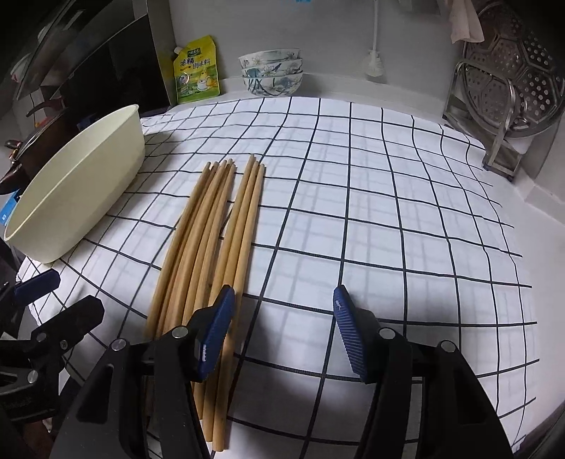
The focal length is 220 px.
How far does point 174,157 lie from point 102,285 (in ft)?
0.611

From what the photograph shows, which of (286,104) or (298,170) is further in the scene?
(286,104)

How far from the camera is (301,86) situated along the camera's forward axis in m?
0.396

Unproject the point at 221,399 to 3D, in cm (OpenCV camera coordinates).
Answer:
(-3.4, 8.7, 9.2)

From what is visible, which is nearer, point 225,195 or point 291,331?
point 291,331

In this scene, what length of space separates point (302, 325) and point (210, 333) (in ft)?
0.200

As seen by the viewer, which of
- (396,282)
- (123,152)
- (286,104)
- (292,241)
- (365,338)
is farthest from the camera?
(286,104)

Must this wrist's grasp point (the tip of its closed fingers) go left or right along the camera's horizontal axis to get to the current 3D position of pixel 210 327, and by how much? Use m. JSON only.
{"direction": "left", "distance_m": 0.031}

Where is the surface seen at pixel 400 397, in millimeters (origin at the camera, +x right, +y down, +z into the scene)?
(34, 45, 44)

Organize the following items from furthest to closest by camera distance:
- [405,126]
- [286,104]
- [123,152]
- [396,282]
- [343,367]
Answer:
[286,104]
[405,126]
[123,152]
[396,282]
[343,367]

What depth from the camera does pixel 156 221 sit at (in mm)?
179

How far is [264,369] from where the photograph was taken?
0.106 m

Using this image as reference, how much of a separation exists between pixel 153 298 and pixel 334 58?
518 millimetres

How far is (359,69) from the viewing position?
0.338 m

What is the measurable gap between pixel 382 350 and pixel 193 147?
0.985 feet

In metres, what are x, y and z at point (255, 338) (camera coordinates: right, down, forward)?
(-0.016, 0.057, 0.118)

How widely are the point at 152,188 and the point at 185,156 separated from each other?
6.4 centimetres

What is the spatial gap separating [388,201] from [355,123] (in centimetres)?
16.0

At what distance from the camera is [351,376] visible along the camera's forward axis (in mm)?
100

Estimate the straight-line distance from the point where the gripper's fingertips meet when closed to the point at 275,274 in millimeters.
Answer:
21

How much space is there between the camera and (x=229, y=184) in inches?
7.73

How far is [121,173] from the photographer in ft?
0.621

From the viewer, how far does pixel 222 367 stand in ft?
0.341

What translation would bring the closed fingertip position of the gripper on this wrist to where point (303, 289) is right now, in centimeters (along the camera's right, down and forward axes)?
(1.1, -0.6, 0.6)

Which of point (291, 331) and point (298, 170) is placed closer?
point (291, 331)

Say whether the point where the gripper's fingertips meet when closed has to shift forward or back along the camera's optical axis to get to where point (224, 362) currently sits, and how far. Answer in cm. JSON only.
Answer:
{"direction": "back", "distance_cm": 2.3}

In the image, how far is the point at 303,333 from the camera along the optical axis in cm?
11.9
